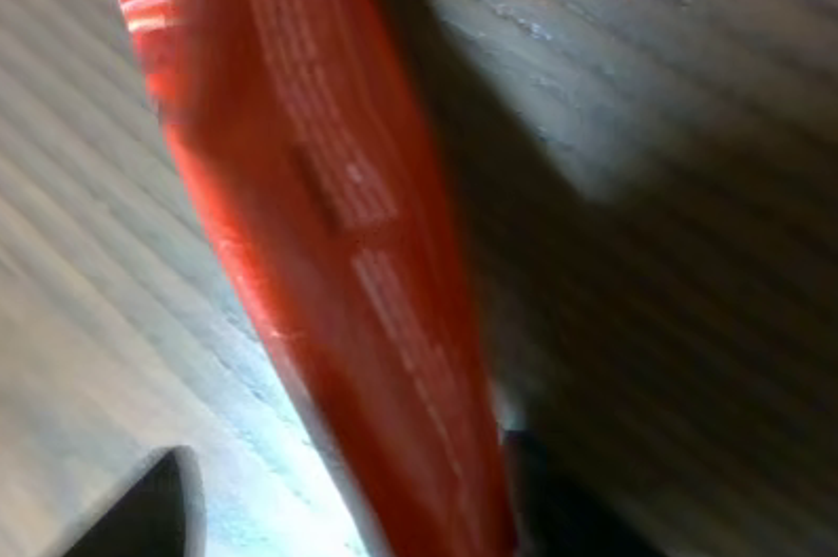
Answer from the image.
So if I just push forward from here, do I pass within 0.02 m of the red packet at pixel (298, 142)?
nope
